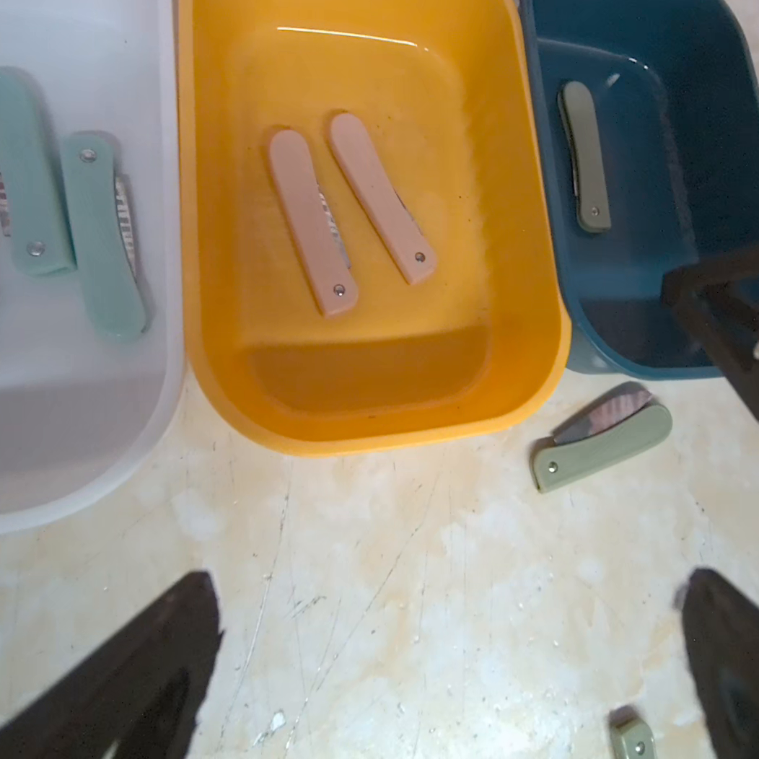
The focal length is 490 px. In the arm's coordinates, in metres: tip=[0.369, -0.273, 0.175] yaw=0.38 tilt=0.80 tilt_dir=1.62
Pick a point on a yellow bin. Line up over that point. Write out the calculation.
Yellow bin: pixel (336, 11)
Spot straight below the gripper: (344, 519)
Offset right in the image ≈ -0.021 m
Offset up in the image ≈ 0.263 m
Image right, in the arm's axes = (cos(yaw), sin(yaw)) = (cos(0.38), sin(0.38)) = (0.929, 0.371)
Image up, in the arm's axes = (-sin(yaw), cos(yaw)) = (-0.371, 0.929)
Move = offset right × image right + offset up × image up = -0.021 × (0.929, 0.371) + 0.263 × (-0.371, 0.929) = (-0.117, 0.237) m
Target = tip + move = (0.369, -0.273) + (-0.117, 0.237) = (0.252, -0.036) m
Length of the move = √((-0.117)² + 0.237²) = 0.264 m
Lined up already (within 0.02 m)? 0.264 ≥ 0.02, so no
